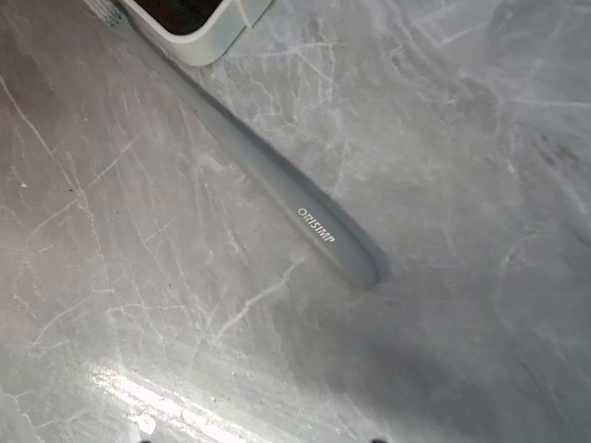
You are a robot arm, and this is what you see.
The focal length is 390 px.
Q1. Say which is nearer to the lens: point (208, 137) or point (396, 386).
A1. point (396, 386)

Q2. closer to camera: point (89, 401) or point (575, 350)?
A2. point (575, 350)

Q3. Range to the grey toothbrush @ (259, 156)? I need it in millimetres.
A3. 172mm

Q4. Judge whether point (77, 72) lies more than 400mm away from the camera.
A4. no

